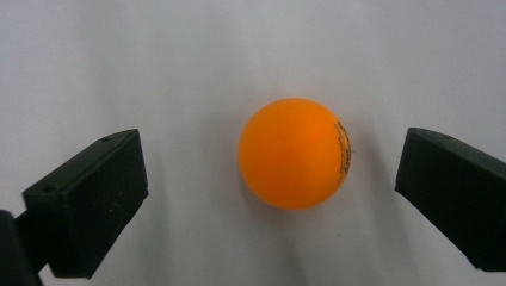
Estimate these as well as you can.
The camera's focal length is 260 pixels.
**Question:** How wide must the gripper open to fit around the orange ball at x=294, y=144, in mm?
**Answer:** roughly 37 mm

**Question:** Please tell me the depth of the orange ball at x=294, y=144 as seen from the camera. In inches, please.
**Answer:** roughly 3.2 in

